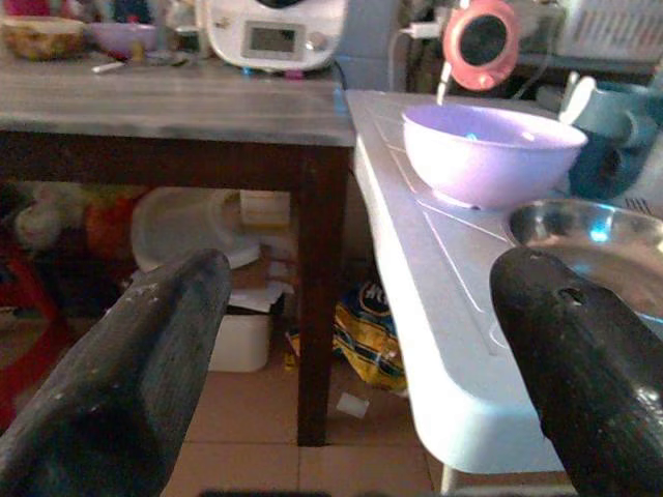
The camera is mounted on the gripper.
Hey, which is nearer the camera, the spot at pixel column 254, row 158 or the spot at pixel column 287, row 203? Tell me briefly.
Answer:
The spot at pixel column 254, row 158, it seems.
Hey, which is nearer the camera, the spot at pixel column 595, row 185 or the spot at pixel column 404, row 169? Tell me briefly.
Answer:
The spot at pixel column 595, row 185, it seems.
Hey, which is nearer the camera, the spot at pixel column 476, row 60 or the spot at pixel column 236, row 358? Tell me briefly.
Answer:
The spot at pixel column 476, row 60, it seems.
